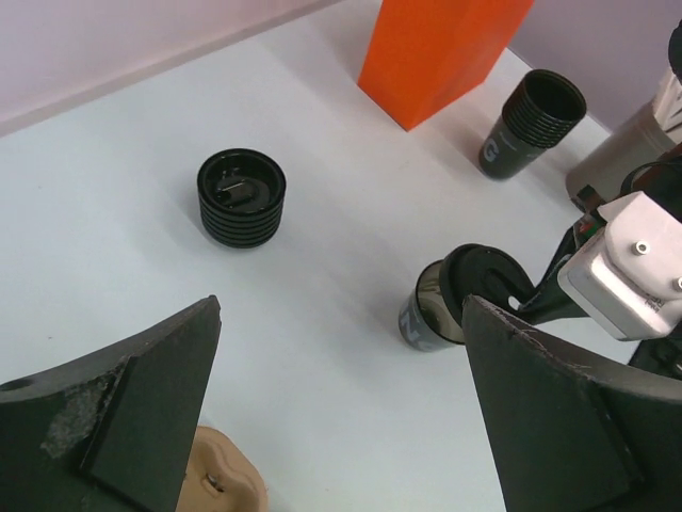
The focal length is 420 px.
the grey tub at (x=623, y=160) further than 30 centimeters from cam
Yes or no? yes
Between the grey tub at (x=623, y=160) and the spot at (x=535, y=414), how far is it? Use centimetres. 58.8 centimeters
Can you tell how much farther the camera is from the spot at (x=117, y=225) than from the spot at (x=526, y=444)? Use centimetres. 35.8 centimeters
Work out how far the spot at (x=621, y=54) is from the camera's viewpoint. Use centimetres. 72.6 centimeters
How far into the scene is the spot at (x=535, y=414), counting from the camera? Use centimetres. 9.5 centimeters
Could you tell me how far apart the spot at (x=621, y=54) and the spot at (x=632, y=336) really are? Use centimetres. 76.9 centimeters
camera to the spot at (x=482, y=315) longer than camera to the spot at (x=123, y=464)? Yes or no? yes
